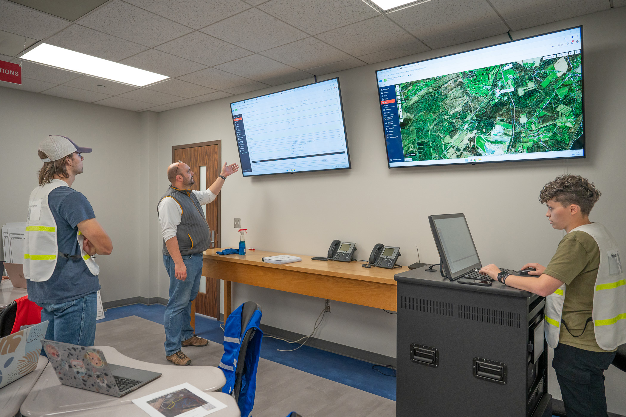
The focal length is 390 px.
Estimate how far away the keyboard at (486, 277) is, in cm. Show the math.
Opposite edges: (463, 277), (508, 270)
Real size ~ 23.2 cm
Size in pixels = sqrt((508 - 463)**2 + (277 - 270)**2) = 46 px
Distance from the camera = focal length * real size / size in pixels = 390 * 23.2 / 46 = 196.7 cm
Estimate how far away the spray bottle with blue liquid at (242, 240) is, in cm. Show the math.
Opposite edges: (242, 228), (241, 255)
Real size ~ 27.7 cm
Size in pixels = sqrt((242 - 241)**2 + (255 - 228)**2) = 27 px
Distance from the camera = focal length * real size / size in pixels = 390 * 27.7 / 27 = 400.1 cm
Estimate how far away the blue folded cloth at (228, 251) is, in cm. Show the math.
Opposite edges: (216, 252), (239, 250)
Real size ~ 23.9 cm
Size in pixels = sqrt((239 - 216)**2 + (252 - 250)**2) = 23 px
Distance from the camera = focal length * real size / size in pixels = 390 * 23.9 / 23 = 405.3 cm
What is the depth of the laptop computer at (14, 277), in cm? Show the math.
Opposite edges: (3, 262), (25, 288)
Real size ~ 24.7 cm
Size in pixels = sqrt((25 - 3)**2 + (288 - 262)**2) = 34 px
Distance from the camera = focal length * real size / size in pixels = 390 * 24.7 / 34 = 283.3 cm
